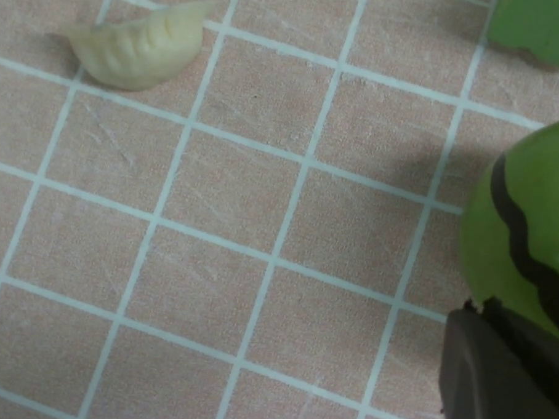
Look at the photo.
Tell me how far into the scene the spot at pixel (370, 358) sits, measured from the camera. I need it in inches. Its depth is about 8.5 inches.
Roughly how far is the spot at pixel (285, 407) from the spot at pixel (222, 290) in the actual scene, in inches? Approximately 2.0 inches.
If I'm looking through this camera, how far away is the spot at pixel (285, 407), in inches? I'd estimate 8.4 inches.
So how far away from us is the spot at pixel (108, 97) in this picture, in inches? Maybe 9.0 inches.
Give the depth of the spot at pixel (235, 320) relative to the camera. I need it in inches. The camera is 8.5 inches from the spot at pixel (235, 320).
